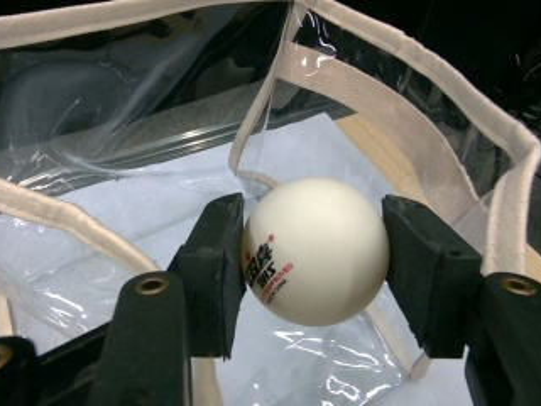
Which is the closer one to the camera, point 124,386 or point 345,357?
point 124,386

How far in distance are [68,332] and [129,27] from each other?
8.09 inches

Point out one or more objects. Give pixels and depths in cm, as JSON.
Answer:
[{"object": "ball", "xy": [316, 251], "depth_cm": 7.8}]

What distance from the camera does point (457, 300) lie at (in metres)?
0.069

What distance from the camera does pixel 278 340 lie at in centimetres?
27.6

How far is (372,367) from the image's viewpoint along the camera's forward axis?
0.873ft

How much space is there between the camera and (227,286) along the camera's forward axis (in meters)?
0.075

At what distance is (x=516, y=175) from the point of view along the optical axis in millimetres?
111

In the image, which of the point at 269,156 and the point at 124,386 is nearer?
the point at 124,386

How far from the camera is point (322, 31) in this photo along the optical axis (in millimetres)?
231

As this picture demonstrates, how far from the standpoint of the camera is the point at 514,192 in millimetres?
108

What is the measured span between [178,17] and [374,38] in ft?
0.358

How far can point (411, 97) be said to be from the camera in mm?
210

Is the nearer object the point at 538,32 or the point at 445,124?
the point at 445,124

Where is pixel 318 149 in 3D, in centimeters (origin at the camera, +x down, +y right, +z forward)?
(-5.9, 5.3, 40.3)

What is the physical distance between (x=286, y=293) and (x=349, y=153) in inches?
13.53

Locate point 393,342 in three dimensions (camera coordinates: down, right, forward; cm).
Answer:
(10.6, 9.3, 27.4)

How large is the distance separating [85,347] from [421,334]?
64mm
